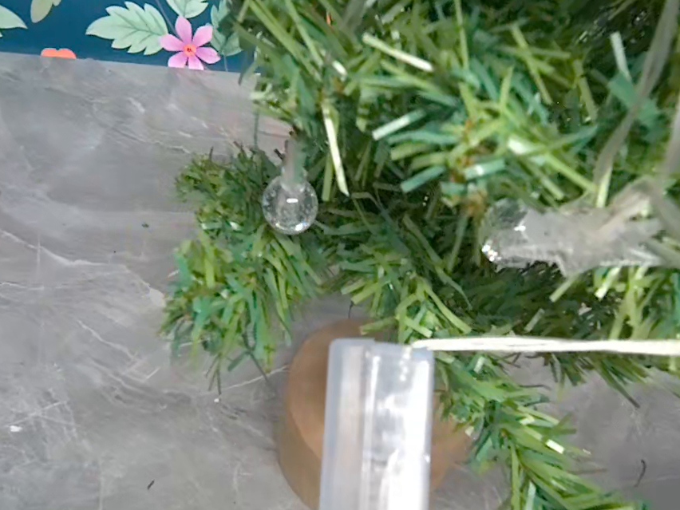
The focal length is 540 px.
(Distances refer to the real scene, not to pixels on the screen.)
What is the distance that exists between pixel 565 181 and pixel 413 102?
0.034 meters

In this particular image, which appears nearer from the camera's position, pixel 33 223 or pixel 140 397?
pixel 140 397

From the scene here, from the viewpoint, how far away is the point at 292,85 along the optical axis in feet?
0.431

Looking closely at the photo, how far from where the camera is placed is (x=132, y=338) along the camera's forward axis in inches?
13.89

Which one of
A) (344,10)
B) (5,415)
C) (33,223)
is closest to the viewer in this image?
(344,10)

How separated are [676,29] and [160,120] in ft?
1.605

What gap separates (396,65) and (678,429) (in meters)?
0.405

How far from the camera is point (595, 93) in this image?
0.117m

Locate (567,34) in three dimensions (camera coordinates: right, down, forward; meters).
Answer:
(0.051, -0.045, 0.120)

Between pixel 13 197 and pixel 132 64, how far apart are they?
221mm

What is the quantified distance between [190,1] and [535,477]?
0.572 meters

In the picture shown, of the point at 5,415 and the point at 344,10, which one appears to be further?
the point at 5,415

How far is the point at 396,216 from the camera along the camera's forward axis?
16.8 cm

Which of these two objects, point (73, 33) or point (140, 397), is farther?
point (73, 33)

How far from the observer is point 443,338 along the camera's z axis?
15.8 cm

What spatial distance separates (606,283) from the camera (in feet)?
0.456

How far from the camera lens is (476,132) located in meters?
0.100

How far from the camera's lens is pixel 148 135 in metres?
0.510

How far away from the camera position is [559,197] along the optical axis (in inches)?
4.12

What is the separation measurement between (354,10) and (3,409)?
290mm

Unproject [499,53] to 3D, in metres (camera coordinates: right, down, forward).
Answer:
(0.033, -0.038, 0.111)

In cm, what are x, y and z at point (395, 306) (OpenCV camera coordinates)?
(1.8, 1.6, 16.6)

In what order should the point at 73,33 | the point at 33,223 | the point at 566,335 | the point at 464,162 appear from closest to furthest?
1. the point at 464,162
2. the point at 566,335
3. the point at 33,223
4. the point at 73,33
